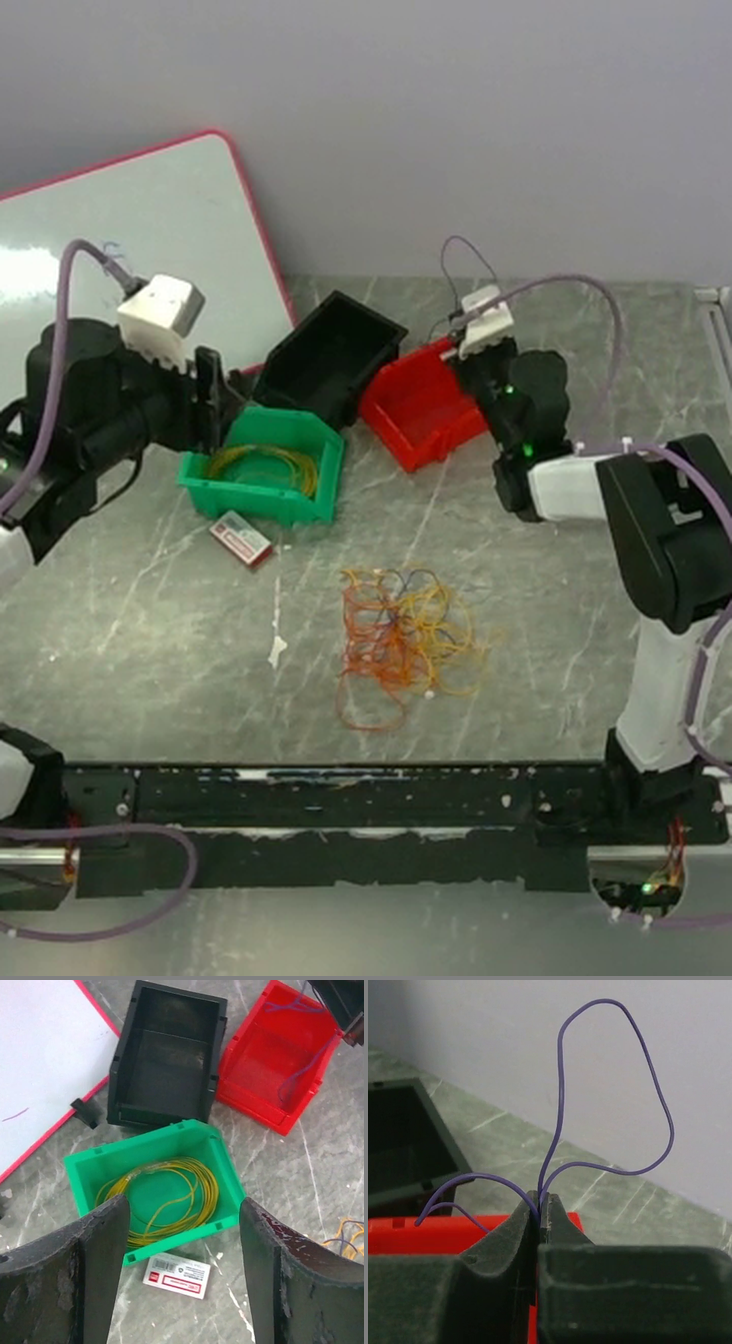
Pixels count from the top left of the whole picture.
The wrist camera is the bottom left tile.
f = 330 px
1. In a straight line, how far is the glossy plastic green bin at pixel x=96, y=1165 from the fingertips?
0.220 m.
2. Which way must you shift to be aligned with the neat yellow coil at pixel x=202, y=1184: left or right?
Right.
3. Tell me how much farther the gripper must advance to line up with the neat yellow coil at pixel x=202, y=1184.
0.151 m.
